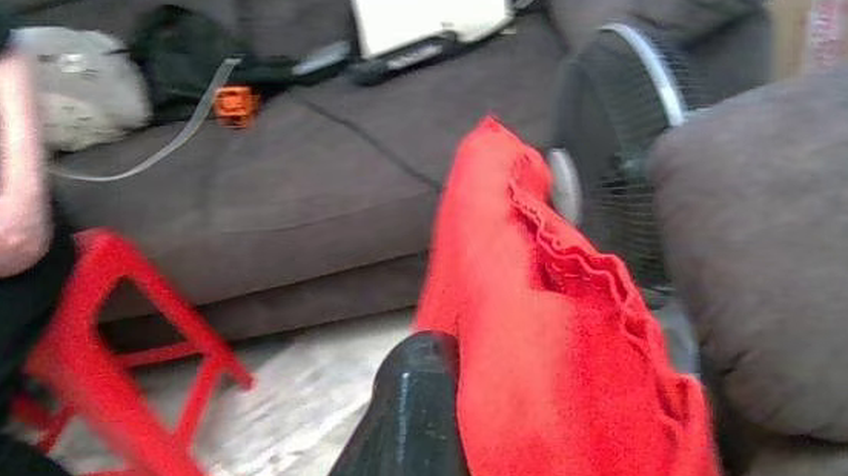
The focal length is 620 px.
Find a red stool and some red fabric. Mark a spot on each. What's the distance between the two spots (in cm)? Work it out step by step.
Red stool: at (88, 376), depth ≈ 90.4 cm
Red fabric: at (587, 438), depth ≈ 6.6 cm
Gap across the image ≈ 50.7 cm
Depth gap = 90.4 − 6.6 = 83.8 cm
Total distance = √(gap across the image² + depth gap²) = √(50.7² + 83.8²) = 97.9 cm
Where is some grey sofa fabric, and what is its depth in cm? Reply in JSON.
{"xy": [784, 188], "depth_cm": 38.8}
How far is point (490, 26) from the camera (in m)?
1.111
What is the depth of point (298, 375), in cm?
122.5
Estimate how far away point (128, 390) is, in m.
0.959
